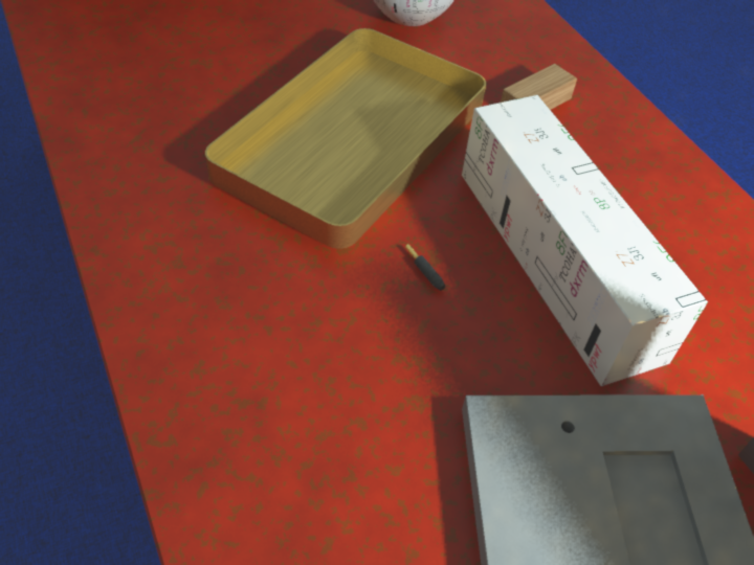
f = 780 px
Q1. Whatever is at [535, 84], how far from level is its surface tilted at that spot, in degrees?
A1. 0°

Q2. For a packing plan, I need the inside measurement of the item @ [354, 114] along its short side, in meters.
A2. 0.15 metres

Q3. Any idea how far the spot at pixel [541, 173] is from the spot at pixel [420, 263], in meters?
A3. 0.12 metres

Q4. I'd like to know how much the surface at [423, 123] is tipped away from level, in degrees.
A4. 0°

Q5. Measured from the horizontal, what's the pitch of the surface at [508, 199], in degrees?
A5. 90°

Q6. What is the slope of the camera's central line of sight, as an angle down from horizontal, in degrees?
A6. 50°

